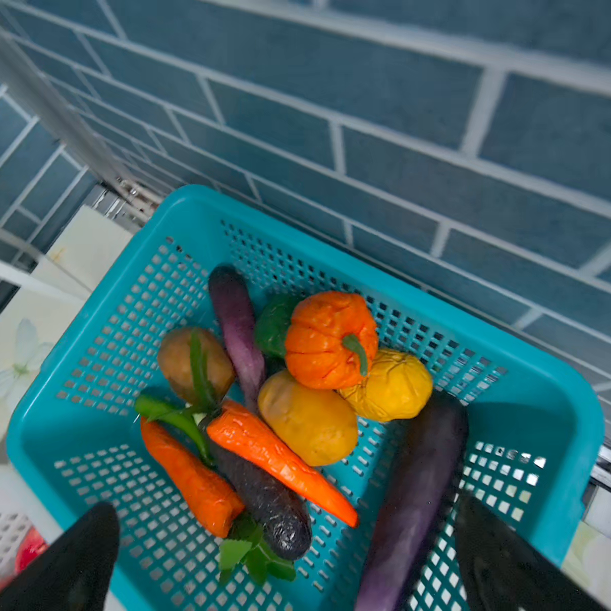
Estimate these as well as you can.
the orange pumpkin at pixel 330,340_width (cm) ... 7.0
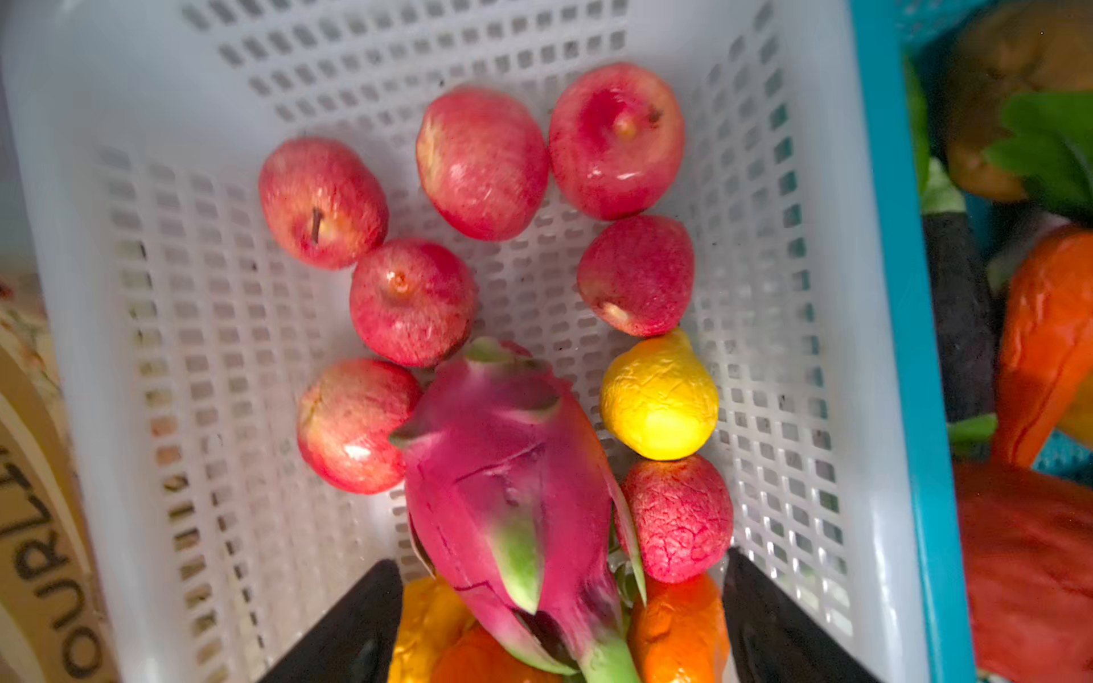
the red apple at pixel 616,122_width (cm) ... 5.8
